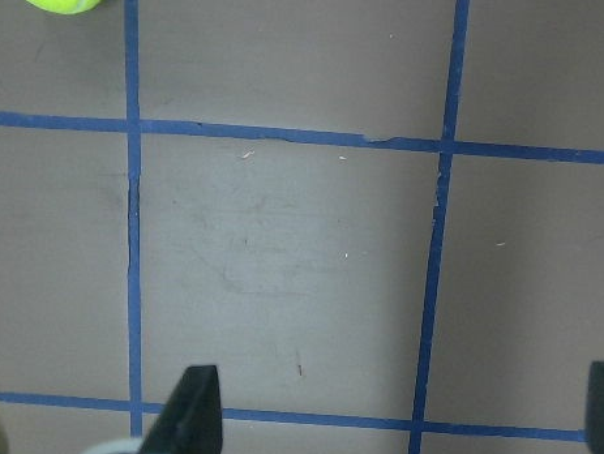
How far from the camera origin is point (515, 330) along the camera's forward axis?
0.483 m

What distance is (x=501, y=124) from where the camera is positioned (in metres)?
0.448

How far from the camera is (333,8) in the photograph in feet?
1.450

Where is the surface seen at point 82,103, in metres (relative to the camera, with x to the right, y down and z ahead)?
(-0.164, -0.093, 0.476)

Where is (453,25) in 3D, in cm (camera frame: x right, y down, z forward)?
(11.0, -14.7, 43.6)

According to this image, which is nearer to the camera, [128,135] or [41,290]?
[128,135]

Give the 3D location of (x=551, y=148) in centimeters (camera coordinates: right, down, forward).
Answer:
(18.9, -6.0, 44.8)

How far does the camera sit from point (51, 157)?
1.600 ft

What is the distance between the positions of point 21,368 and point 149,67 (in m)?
0.274

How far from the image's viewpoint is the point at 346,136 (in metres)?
0.462

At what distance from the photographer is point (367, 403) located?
510 mm

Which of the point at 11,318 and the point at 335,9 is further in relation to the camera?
the point at 11,318

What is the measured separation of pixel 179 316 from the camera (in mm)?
508

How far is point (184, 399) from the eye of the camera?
0.128 meters

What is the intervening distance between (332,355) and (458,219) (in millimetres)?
152

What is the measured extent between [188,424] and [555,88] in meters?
0.405

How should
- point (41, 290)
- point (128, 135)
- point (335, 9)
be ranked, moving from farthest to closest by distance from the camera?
point (41, 290)
point (128, 135)
point (335, 9)

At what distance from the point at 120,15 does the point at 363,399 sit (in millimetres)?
355

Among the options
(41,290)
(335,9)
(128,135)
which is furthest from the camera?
(41,290)

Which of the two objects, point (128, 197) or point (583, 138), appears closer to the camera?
point (583, 138)

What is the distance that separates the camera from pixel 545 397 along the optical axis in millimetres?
494

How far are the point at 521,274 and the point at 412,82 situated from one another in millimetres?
174

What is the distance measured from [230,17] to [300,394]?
30.4cm
